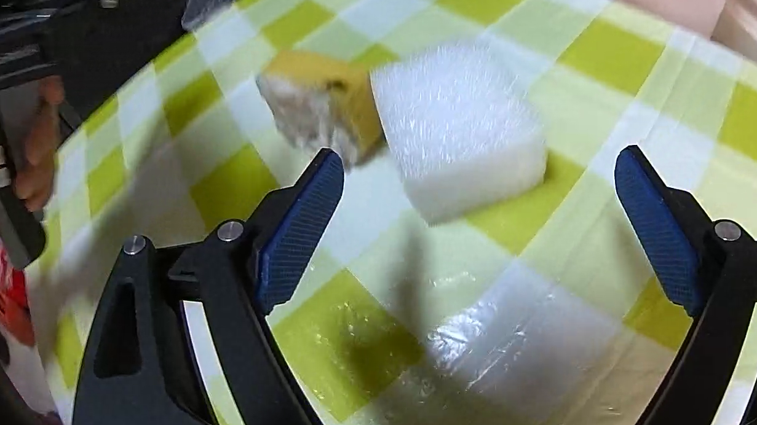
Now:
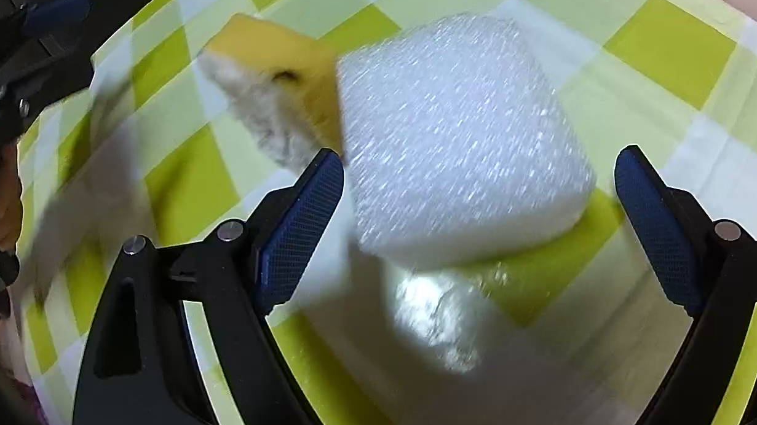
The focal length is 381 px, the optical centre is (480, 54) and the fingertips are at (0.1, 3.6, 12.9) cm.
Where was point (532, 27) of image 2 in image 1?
[502, 50]
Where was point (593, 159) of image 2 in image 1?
[551, 135]
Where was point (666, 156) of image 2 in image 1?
[609, 130]
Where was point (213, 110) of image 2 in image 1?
[252, 129]
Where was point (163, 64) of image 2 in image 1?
[196, 99]
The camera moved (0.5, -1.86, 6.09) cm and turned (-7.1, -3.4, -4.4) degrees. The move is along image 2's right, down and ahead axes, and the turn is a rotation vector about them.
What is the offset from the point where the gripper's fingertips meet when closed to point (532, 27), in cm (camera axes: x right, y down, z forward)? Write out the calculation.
Match in image 1: (502, 50)
Lens distortion: small
Corrected for the turn = (502, 50) rotated by (7.1, 3.4, 4.4) degrees = (527, 5)
Parallax in y = 5 - 27 = -22 px
Pixels from centre = 5 - 54 = -49 px
Depth = (focal length * move down - pixels from centre * move ahead) / parallax = (381 * (-1.86) - (-49) * 6.09) / (-22) = (-708.66 - (-298.41)) / (-22) = -410.25 / (-22) = 18.6 cm
Right of the camera = (x - centre x) * depth / focal length = (532 - 480) * 18.6 / 381 = 2.5 cm
Down from the camera = (y - centre y) * depth / focal length = (27 - 54) * 18.6 / 381 = -1.3 cm
From the fingertips = (right, down, depth) - fingertips = (2.5, -1.3, 18.6) - (0.1, 3.6, 12.9) = (2.4, -4.9, 5.7) cm
If I closed now, would that point be between the fingertips? no
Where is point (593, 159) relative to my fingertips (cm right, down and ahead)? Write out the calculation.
Match in image 1: (551, 135)
Lens distortion: small
Corrected for the turn = (551, 135) rotated by (7.1, 3.4, 4.4) degrees = (568, 93)
Parallax in y = 93 - 159 = -66 px
Pixels from centre = 93 - 54 = 39 px
Depth = (focal length * move down - pixels from centre * move ahead) / parallax = (381 * (-1.86) - 39 * 6.09) / (-66) = (-708.66 - 237.51) / (-66) = -946.17 / (-66) = 14.3 cm
Right of the camera ~ 4.5 cm
Down from the camera ~ 4.2 cm
From the fingertips = (right, down, depth) - fingertips = (4.5, 4.2, 14.3) - (0.1, 3.6, 12.9) = (4.4, 0.6, 1.4) cm
If I closed now, would that point be between the fingertips? maybe
